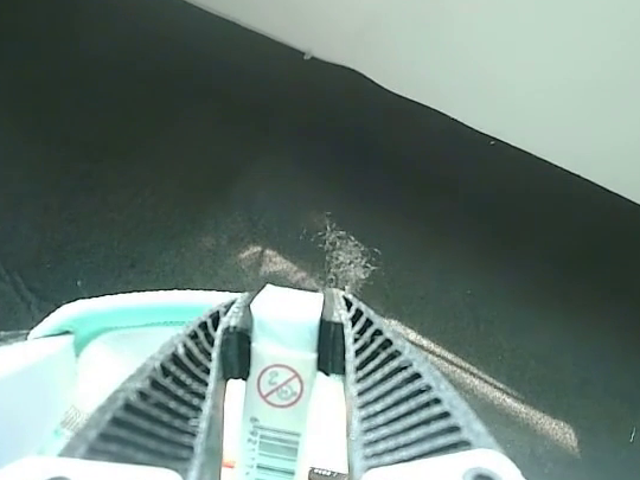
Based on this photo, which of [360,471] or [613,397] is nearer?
[360,471]

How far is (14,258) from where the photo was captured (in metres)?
0.38

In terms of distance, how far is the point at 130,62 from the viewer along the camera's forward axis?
47.7 cm

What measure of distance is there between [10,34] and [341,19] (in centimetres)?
31.7

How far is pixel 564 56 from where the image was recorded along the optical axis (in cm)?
33.9

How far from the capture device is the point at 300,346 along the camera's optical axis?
12.5 centimetres

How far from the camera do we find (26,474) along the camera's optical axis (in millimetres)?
74

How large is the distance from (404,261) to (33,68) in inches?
14.66

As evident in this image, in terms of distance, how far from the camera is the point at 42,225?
391 mm

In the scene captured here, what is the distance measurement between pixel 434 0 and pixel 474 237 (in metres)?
0.17

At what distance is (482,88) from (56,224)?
33.2 cm

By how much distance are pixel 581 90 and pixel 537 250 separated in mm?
110

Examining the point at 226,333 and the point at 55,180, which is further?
the point at 55,180

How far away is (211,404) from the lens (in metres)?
0.10

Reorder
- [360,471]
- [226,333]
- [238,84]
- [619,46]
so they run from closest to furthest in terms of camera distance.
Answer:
[360,471] → [226,333] → [619,46] → [238,84]

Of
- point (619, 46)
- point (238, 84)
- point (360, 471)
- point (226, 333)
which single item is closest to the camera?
point (360, 471)

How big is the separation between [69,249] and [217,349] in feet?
1.02

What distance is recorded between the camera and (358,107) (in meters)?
0.45

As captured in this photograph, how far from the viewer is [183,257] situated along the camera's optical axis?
374mm

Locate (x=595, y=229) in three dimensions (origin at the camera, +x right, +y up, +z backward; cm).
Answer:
(19.7, 0.8, -38.3)

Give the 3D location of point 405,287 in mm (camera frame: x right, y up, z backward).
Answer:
(58, -32, -360)

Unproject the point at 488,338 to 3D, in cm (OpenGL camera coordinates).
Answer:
(10.7, -6.3, -34.1)
